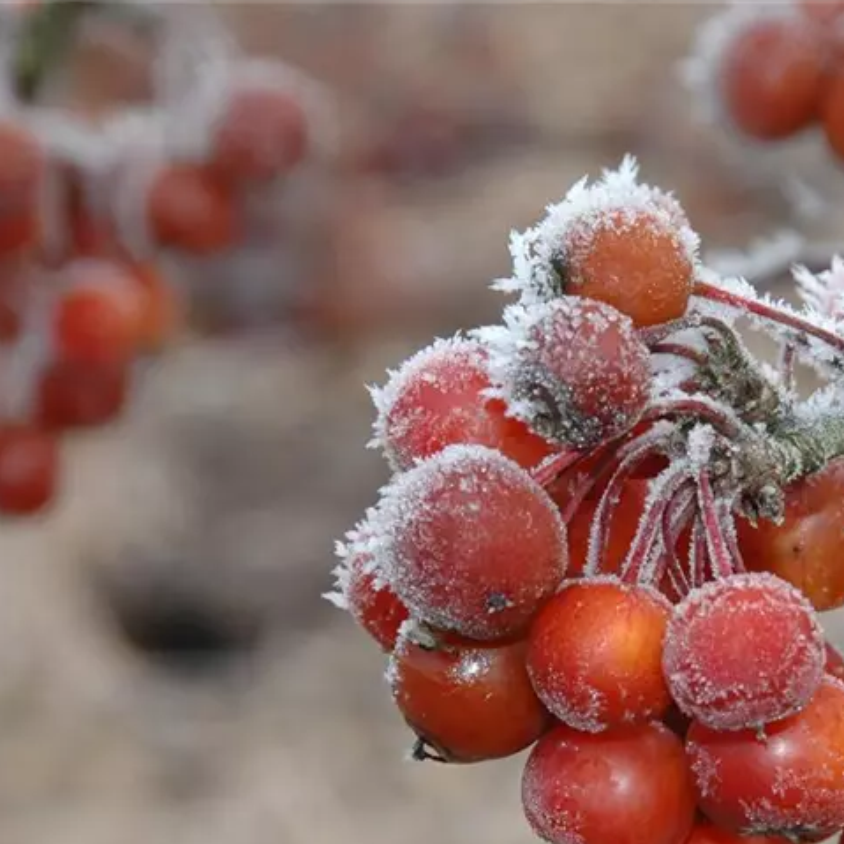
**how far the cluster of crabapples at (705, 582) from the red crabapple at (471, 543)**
~18mm

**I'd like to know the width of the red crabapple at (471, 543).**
~11mm

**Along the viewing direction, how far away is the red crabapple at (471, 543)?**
~151mm

